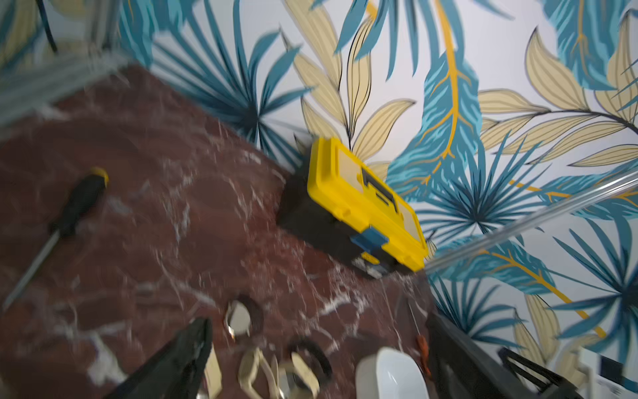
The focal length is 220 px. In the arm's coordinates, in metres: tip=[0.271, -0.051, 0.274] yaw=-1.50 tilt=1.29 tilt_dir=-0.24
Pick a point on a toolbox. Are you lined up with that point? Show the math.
Toolbox: pixel (342, 209)
Spot straight below the gripper: (135, 366)
Gap right in the image: about 0.206 m
Gap up in the image: about 0.236 m
Image right, in the arm's axes = (cos(yaw), sin(yaw)) = (cos(-1.50), sin(-1.50)) = (0.071, -0.997)
Image up, in the arm's axes = (-sin(yaw), cos(yaw)) = (0.997, 0.071)
Move = gap right * image right + gap up * image up = 0.206 * (0.071, -0.997) + 0.236 * (0.997, 0.071) = (0.250, -0.189) m
Goal = tip + move = (0.271, -0.051) + (0.250, -0.189) = (0.521, -0.240) m
Distance to move = sqrt(0.250^2 + (-0.189)^2) = 0.313 m
Lined up (within 0.02 m)? 0.313 >= 0.02, so no
